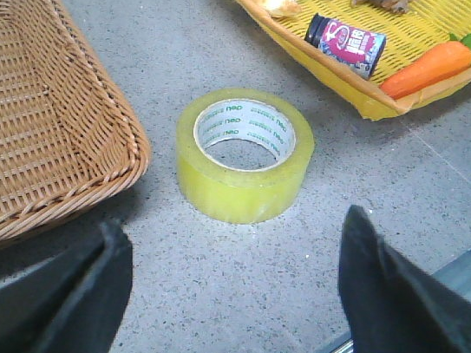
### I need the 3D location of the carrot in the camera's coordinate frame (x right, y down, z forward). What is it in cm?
[21.1, -10.6, 44.6]

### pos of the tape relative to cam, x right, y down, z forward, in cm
[-1.1, 2.6, 31.1]

